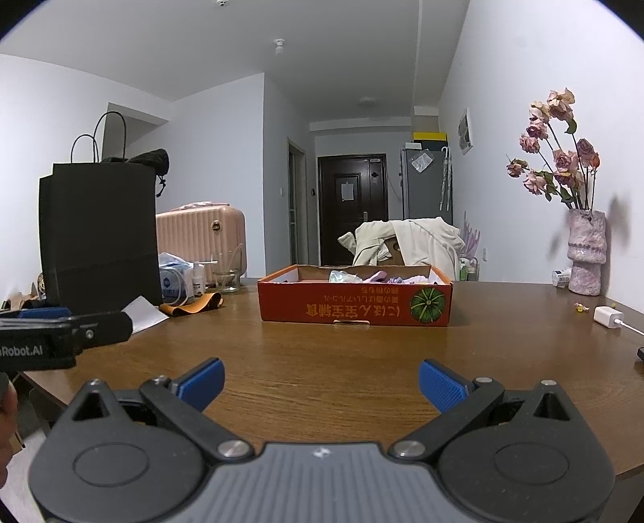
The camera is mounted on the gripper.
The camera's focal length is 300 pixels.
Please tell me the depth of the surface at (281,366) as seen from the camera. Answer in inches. 13.7 in
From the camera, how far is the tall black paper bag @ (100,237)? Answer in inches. 17.6 in
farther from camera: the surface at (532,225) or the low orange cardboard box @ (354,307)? the surface at (532,225)
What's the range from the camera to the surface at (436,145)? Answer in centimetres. 292.7 cm
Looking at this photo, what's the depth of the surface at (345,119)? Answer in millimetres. 4325 mm
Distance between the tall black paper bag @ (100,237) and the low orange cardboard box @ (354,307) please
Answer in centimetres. 49.2 cm
